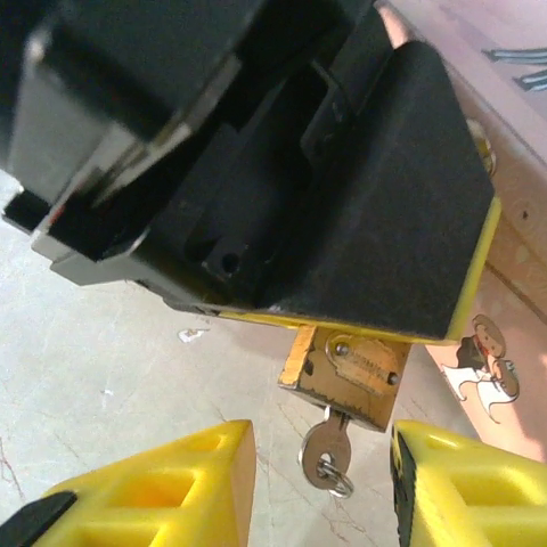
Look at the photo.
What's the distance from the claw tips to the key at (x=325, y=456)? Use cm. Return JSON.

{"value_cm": 0.9}

